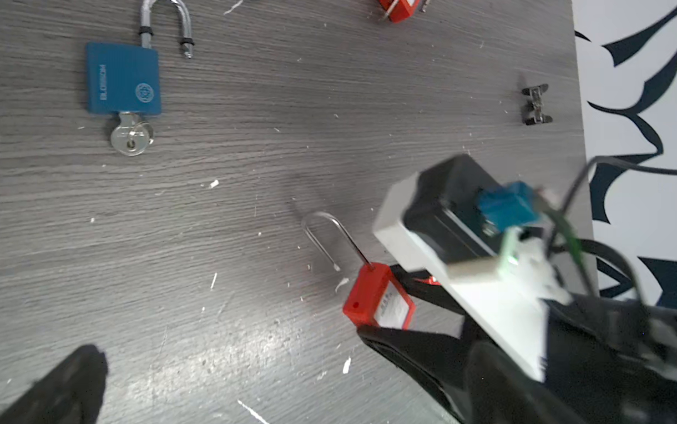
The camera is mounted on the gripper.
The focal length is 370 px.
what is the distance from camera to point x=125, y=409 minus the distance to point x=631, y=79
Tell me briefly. Something like -50.7 cm.
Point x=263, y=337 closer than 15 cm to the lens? No.
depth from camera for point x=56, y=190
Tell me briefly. The depth is 17.1 cm.
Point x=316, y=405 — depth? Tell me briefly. Looks like 30.0 cm.
